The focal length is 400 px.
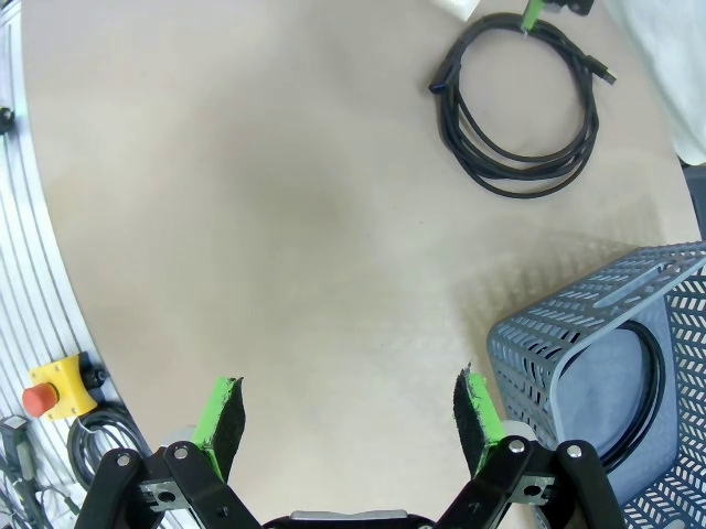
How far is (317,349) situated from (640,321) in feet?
1.005

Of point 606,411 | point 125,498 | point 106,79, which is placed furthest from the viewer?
point 606,411

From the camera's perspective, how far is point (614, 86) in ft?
0.995

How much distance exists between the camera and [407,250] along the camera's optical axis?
0.304 m

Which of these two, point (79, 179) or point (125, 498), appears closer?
point (125, 498)

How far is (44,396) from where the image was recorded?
355mm

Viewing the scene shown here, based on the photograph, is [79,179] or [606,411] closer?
[79,179]

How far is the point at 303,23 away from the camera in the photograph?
29.0 centimetres

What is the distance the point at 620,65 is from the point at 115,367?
56.4cm

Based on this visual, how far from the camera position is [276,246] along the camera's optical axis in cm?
29.9

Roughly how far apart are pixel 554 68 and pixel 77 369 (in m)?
0.625

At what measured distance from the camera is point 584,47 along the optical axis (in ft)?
0.984

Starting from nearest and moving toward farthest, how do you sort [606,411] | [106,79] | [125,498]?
[125,498]
[106,79]
[606,411]

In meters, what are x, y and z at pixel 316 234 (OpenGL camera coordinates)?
(-0.028, 0.029, -0.300)

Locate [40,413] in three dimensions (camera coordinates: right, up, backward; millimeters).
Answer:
(-366, -166, -342)

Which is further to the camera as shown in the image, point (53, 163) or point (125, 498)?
point (53, 163)

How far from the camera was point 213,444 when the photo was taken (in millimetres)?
95

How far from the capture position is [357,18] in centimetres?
29.1

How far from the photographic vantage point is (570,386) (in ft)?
1.024

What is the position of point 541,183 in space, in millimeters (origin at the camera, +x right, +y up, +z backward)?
(158, 75, -305)

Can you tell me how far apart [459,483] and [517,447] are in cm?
28.0

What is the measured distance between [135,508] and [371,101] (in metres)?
0.301

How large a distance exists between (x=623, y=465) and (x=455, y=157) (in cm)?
36.8
